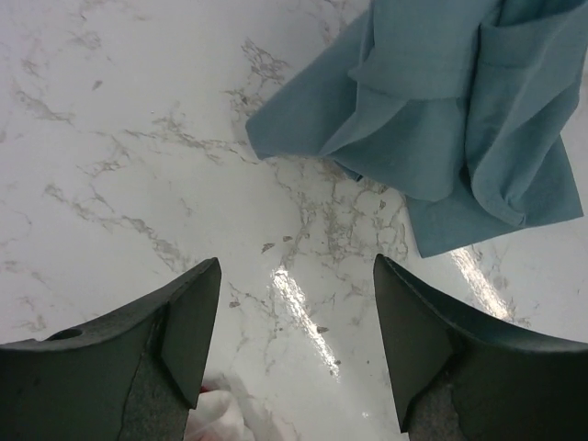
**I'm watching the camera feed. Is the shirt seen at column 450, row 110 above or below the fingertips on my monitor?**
above

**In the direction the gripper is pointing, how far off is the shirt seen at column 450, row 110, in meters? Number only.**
0.139

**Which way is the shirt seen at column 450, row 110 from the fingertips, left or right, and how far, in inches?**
right: 4.3

